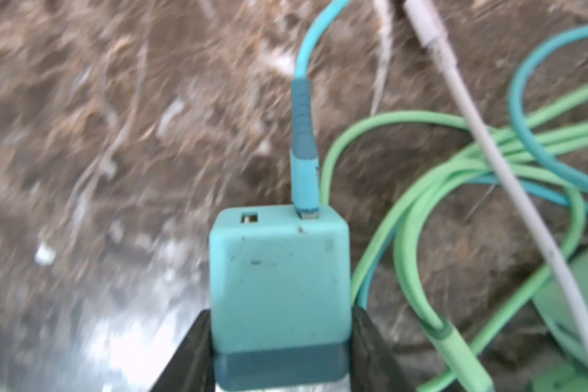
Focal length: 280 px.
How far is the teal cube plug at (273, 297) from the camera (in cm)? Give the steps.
Actual span: about 3.9 cm
Edges: (211, 299), (350, 295)
Span in pixels = sqrt((350 - 211)^2 + (299 - 295)^2) = 139 px
Distance = focal length * actual span / span in pixels = 280 * 3.9 / 139 = 7.9 cm
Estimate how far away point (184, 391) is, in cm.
6.4
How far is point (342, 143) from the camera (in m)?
0.106
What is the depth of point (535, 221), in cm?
10.4
